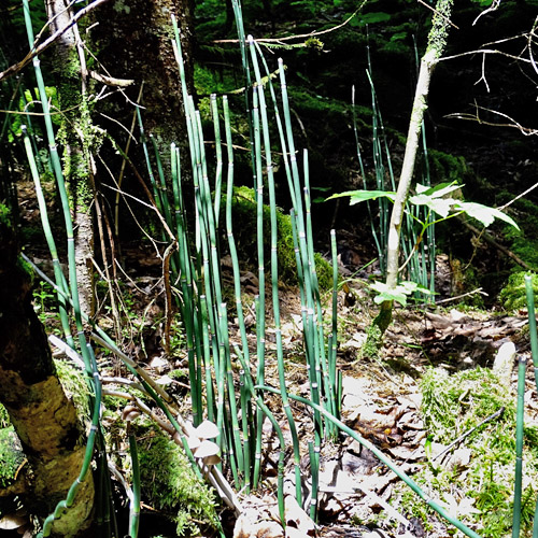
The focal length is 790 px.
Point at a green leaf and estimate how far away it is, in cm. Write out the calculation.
Position in the image: (365, 196)
Opposite edges: (327, 198), (395, 194)
Span in the image = sqrt((395 - 327)**2 + (198 - 194)**2) = 68 px
Actual span ~ 12.4 cm
Depth = focal length * actual span / span in the image = 790 * 12.4 / 68 = 144.1 cm
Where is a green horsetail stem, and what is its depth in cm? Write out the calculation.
Position in the image: (274, 262)
Opposite edges: (249, 36), (297, 500)
Span in the image = sqrt((297 - 249)**2 + (500 - 36)**2) = 466 px
Actual span ~ 73.4 cm
Depth = focal length * actual span / span in the image = 790 * 73.4 / 466 = 124.4 cm
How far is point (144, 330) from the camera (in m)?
1.572
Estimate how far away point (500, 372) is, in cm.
146.5
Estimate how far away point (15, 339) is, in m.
0.960
